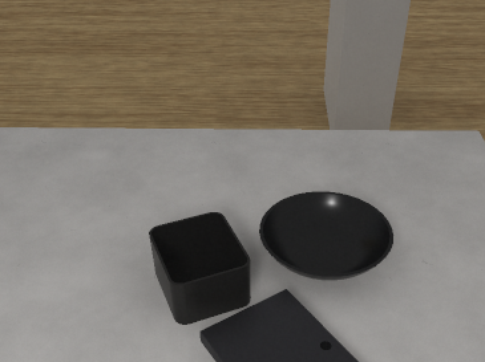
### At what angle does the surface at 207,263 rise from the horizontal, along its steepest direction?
0 degrees.

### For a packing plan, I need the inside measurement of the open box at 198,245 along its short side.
5.6 cm.

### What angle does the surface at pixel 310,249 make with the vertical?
90 degrees.

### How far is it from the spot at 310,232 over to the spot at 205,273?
9.9 cm.

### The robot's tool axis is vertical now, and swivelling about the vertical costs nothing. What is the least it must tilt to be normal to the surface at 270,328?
0 degrees.

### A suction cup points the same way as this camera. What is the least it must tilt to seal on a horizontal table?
56 degrees.

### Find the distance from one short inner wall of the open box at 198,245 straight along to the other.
6.6 cm.

